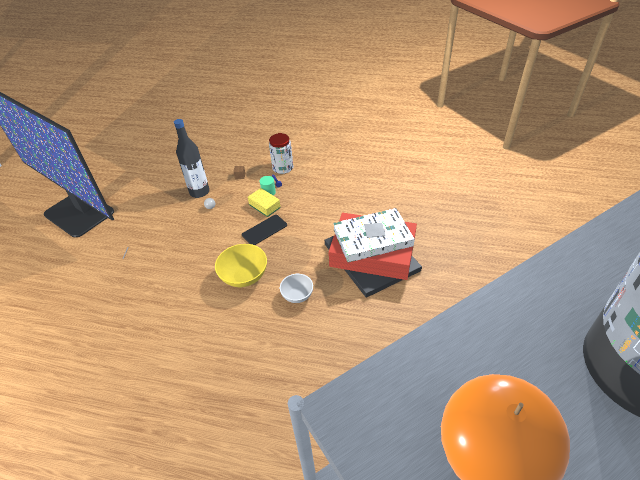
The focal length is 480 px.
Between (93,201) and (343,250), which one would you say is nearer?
(343,250)

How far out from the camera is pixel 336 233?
1.466 metres

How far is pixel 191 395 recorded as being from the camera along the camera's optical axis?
1234 mm

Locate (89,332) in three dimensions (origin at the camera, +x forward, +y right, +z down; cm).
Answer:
(138.2, -66.4, 26.7)

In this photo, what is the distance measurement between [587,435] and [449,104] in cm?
198.0

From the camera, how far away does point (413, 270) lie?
57.17 inches

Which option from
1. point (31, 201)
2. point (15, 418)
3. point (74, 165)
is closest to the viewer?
point (15, 418)

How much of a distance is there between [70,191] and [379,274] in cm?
107.0

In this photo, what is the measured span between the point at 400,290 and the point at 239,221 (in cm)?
61.1

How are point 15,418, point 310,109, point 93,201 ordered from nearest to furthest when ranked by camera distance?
point 15,418 → point 93,201 → point 310,109

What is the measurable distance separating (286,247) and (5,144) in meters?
1.410

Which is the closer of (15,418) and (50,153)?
(15,418)

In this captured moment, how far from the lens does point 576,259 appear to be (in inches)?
16.54

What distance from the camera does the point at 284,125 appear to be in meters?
2.065

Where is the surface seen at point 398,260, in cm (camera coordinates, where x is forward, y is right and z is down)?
(139.2, 22.8, 6.0)

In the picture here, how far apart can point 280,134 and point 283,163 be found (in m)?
0.107

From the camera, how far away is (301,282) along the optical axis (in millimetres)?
1451

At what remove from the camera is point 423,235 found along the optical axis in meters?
1.581

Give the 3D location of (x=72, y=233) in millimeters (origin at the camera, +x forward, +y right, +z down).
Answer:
(1653, -853, -22)

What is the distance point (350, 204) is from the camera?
66.97 inches

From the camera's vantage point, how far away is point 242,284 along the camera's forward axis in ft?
4.617

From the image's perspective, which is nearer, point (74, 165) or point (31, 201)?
point (74, 165)

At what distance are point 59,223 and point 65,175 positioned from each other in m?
0.235
